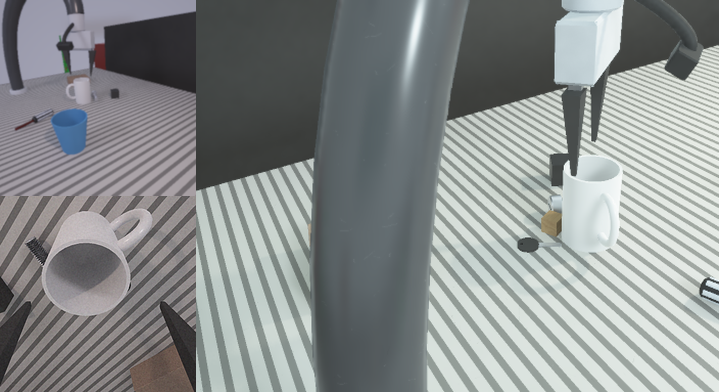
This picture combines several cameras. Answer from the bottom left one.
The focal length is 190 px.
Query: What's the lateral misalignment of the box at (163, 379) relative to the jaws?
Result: right by 11.0 cm
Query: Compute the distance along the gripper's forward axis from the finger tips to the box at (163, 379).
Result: about 7.8 cm
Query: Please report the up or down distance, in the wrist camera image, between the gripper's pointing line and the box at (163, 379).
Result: down by 20.9 cm
